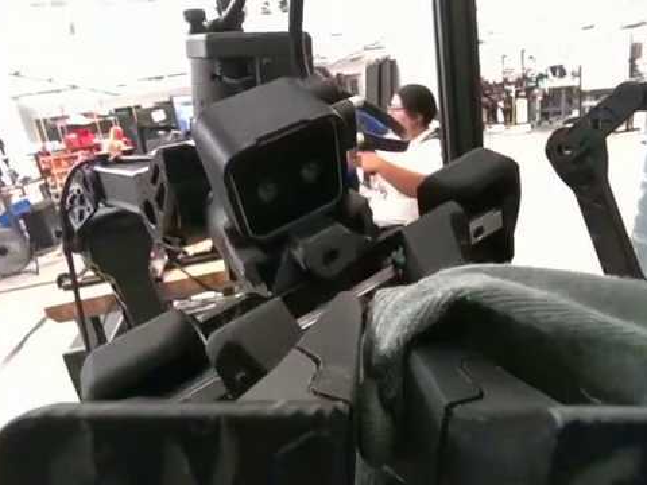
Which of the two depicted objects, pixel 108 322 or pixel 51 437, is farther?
pixel 108 322

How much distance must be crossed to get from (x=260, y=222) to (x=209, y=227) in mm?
92

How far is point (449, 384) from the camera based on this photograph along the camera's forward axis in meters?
0.063

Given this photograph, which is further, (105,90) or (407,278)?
(105,90)

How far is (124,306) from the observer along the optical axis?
49.9 cm

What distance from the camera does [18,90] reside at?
14.667ft

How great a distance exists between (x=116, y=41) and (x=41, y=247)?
2.378 metres

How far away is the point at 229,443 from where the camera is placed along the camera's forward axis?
0.035 metres

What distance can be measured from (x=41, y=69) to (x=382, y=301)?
17.903 ft

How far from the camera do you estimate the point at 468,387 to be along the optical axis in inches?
2.44

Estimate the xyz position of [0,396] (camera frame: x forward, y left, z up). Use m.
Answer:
(2.447, 1.801, -0.863)

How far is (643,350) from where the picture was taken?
0.065m

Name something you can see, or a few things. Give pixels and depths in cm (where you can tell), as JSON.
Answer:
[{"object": "cloth", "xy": [547, 338], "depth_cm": 7.0}, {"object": "person", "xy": [411, 150]}]

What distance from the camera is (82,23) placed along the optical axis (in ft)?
14.077

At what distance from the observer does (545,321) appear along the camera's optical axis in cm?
6.9

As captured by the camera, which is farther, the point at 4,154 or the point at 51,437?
the point at 4,154

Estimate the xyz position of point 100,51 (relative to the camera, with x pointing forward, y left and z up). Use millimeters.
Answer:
(4354, 2207, 1887)

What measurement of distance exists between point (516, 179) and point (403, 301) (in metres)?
0.143
